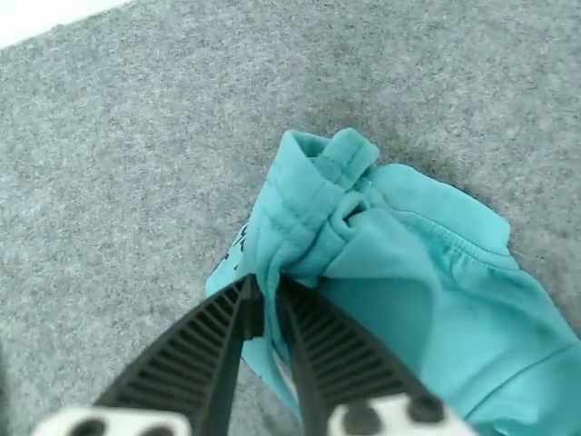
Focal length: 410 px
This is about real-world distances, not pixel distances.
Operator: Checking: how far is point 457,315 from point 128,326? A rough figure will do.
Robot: about 187 mm
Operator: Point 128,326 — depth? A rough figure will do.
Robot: about 248 mm
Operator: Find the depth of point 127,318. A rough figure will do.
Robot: about 248 mm
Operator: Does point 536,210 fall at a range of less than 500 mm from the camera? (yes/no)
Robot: yes
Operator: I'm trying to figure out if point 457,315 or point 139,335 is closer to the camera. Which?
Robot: point 457,315
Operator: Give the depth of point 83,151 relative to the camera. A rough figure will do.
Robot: about 268 mm
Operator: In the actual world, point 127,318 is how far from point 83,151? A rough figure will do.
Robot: about 112 mm
